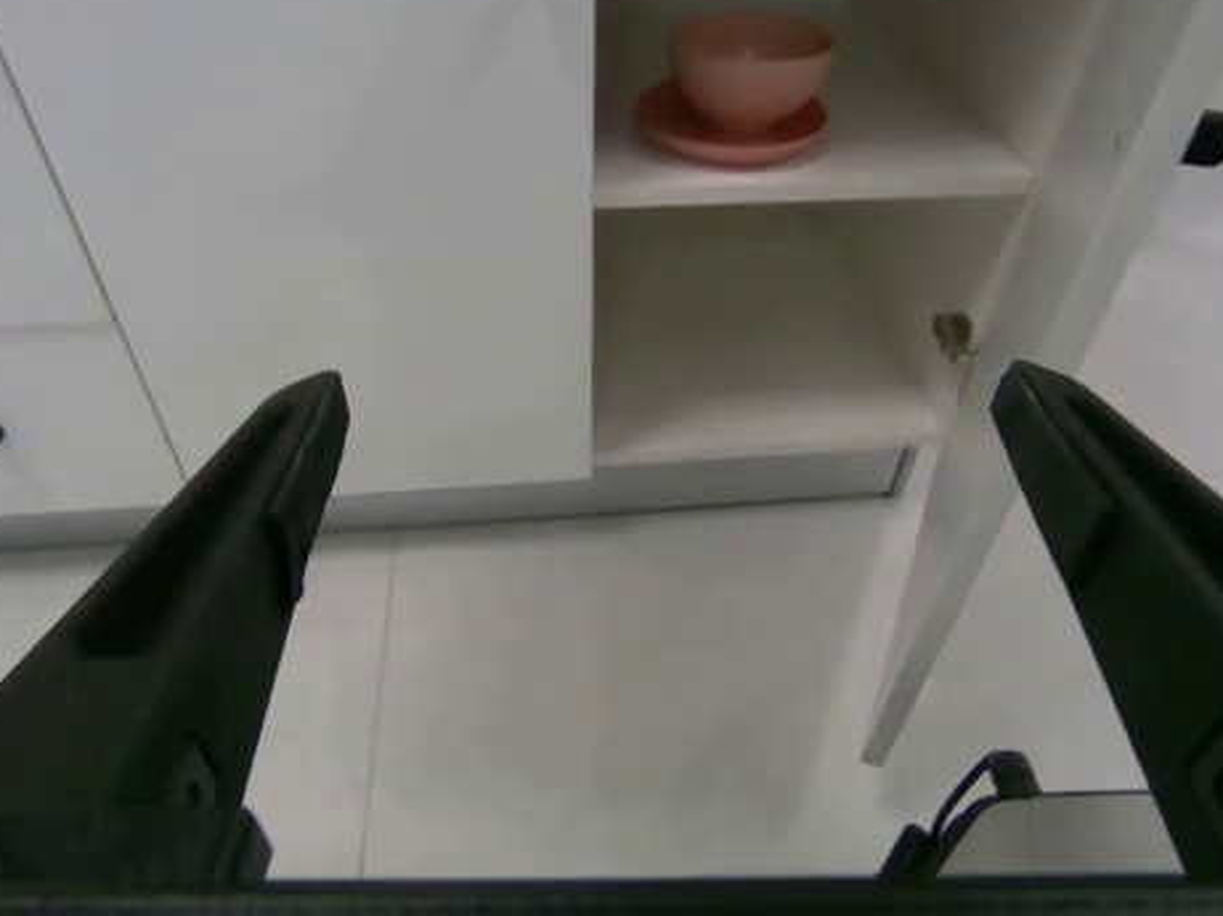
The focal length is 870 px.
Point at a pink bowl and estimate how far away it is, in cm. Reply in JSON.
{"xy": [744, 80], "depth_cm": 71.4}
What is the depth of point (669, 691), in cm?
82.6
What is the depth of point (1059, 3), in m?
0.680
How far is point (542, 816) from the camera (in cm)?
73.8
